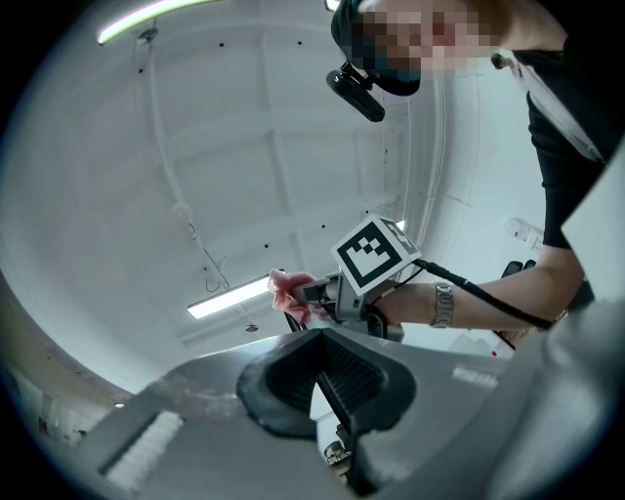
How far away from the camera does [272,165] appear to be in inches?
74.70

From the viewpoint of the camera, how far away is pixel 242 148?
1.616m

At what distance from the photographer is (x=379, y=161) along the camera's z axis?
263.0 centimetres

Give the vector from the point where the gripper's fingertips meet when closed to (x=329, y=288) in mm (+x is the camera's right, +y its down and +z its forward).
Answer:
(11, -4, 97)

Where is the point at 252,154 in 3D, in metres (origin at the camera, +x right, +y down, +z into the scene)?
(-0.865, -1.348, 1.710)

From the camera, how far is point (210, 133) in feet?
4.354

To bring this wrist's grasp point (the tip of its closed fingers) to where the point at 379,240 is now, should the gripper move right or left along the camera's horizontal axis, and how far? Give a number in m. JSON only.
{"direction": "right", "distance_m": 0.062}

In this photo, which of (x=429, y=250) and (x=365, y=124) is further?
(x=429, y=250)

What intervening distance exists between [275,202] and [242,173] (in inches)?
25.24

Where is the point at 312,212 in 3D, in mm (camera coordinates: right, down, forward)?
(-70, -714, 2505)

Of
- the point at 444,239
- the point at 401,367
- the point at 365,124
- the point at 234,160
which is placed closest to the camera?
the point at 401,367

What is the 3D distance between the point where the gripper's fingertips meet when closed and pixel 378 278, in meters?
0.075

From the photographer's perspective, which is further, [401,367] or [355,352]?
[355,352]

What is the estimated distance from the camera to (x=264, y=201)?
6.820 ft

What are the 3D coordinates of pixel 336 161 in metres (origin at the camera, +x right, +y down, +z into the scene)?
(0.345, -1.564, 2.267)

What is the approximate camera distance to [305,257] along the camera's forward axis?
2779 mm

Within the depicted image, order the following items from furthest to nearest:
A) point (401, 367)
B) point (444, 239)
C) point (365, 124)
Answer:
1. point (444, 239)
2. point (365, 124)
3. point (401, 367)

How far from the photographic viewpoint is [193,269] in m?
1.827

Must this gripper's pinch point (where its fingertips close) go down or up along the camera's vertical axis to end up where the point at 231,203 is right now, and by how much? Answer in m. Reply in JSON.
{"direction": "up", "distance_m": 0.764}

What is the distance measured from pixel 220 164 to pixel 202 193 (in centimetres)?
45.6

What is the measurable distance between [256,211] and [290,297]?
2.142 meters

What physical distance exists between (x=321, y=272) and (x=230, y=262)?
1.782 metres

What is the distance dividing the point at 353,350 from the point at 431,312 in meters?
0.167

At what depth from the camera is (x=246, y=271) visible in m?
2.348

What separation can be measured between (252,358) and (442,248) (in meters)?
4.195

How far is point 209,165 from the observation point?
1.520 meters
